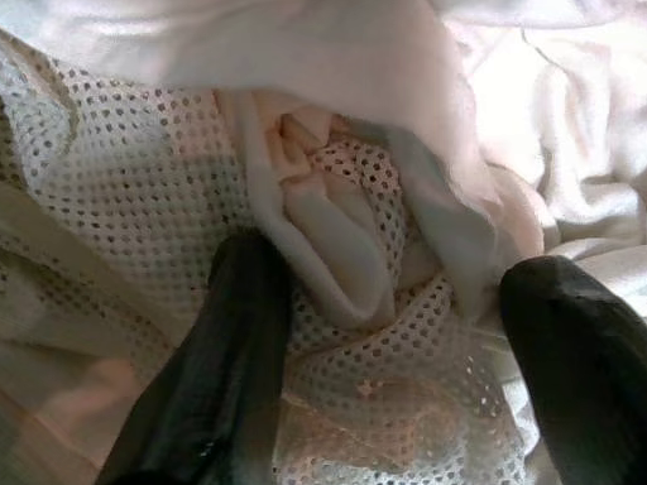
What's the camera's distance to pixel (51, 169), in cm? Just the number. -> 9.6
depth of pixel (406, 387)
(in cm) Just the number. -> 9.3
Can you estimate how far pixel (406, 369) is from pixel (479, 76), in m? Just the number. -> 0.059
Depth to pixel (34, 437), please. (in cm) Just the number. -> 11.8
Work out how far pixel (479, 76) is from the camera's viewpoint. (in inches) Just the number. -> 4.0
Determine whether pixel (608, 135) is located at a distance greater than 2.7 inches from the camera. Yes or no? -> Yes
